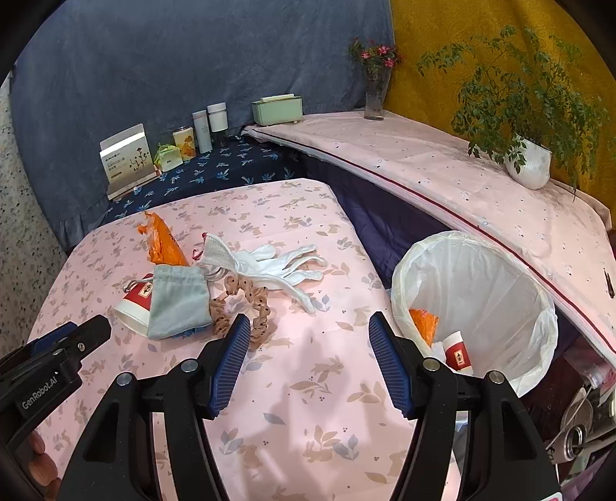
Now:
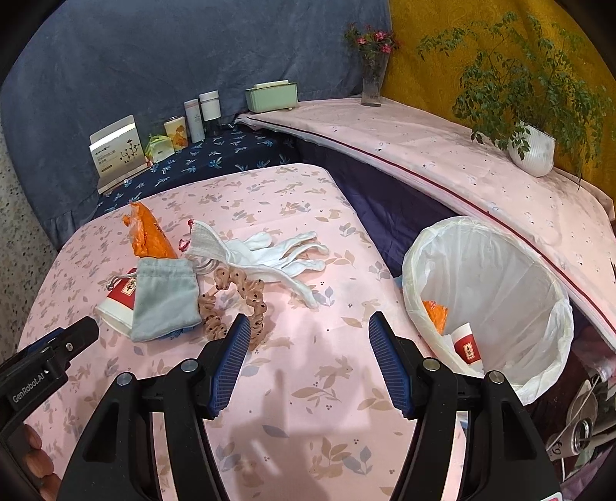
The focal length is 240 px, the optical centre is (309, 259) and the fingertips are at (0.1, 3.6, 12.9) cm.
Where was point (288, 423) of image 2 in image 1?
[286, 411]
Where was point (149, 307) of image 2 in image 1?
[164, 309]
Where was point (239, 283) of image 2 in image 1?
[246, 290]
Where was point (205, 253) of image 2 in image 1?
[215, 262]
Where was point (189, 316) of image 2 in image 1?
[201, 318]
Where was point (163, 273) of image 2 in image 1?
[177, 279]
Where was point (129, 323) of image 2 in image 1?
[146, 322]
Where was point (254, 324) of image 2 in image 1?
[258, 325]
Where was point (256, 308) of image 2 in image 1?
[261, 312]
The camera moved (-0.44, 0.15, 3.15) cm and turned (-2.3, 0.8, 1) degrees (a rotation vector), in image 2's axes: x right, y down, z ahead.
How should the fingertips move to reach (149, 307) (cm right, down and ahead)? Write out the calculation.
Match in image 1: (164, 309)
Lens distortion: too large to triangulate
Depth: about 19.7 cm
Right of the camera: about -16.0 cm
Down from the camera: about 4.9 cm
Offset = (right, down, depth) - fingertips = (-16.0, 4.9, 19.7) - (0.1, 3.6, 12.9) = (-16.1, 1.3, 6.8) cm
Would the fingertips close on that exact spot? no
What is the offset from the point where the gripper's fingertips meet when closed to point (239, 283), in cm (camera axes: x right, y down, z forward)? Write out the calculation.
Match in image 1: (246, 290)
Lens distortion: small
Without the rotation = (246, 290) rotated by (2.3, -0.8, -1) degrees = (243, 281)
Parallax in x = 243 - 239 = 4 px, too small to triangulate
Depth: about 20.2 cm
Right of the camera: about -6.1 cm
Down from the camera: about 2.1 cm
Offset = (right, down, depth) - fingertips = (-6.1, 2.1, 20.2) - (0.1, 3.6, 12.9) = (-6.2, -1.5, 7.3) cm
Would the fingertips close on that exact spot? no
